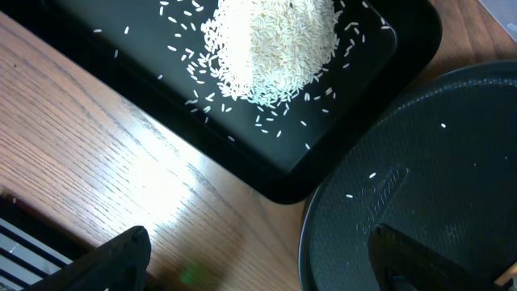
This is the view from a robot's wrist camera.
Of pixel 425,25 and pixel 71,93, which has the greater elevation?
pixel 425,25
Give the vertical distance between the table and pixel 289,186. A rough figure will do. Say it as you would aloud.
two centimetres
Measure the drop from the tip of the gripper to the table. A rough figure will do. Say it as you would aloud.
fifteen centimetres
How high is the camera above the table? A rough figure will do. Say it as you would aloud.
twenty-three centimetres
